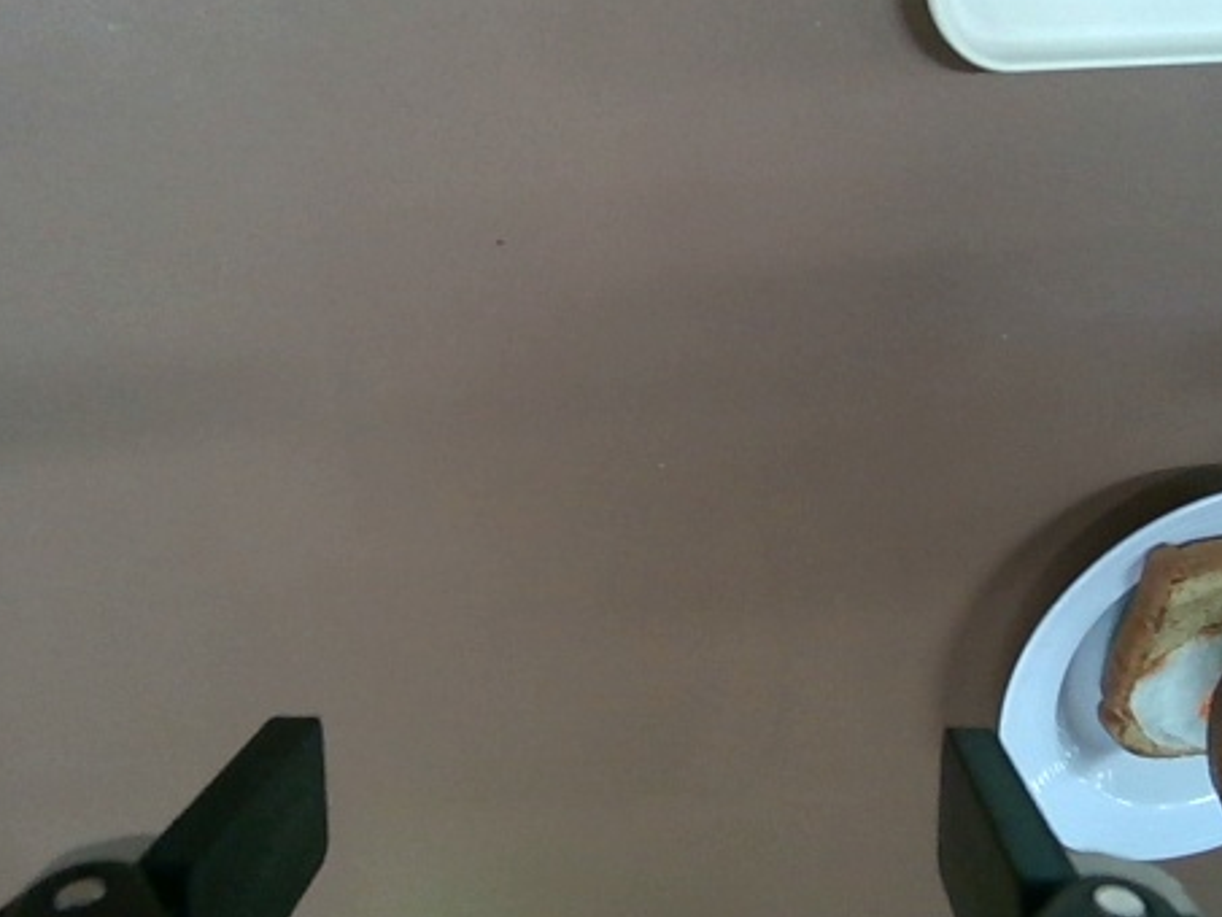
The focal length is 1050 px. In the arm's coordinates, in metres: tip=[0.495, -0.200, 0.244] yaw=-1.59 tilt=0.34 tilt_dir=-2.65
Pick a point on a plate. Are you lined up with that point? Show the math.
Plate: pixel (1118, 802)
Where the gripper would land: (554, 310)
Offset right in the image ≈ 0.260 m
Offset up in the image ≈ -0.271 m
Image right, in the arm's axes = (cos(yaw), sin(yaw)) = (cos(-1.59), sin(-1.59)) = (-0.019, -1.000)
Image up, in the arm's axes = (-sin(yaw), cos(yaw)) = (1.000, -0.019)
Move = offset right × image right + offset up × image up = 0.260 × (-0.019, -1.000) + (-0.271) × (1.000, -0.019) = (-0.276, -0.255) m
Goal = tip + move = (0.495, -0.200) + (-0.276, -0.255) = (0.219, -0.455) m
Distance to move = √((-0.276)² + (-0.255)²) = 0.376 m
Lined up (within 0.02 m)? 0.376 ≥ 0.02, so no
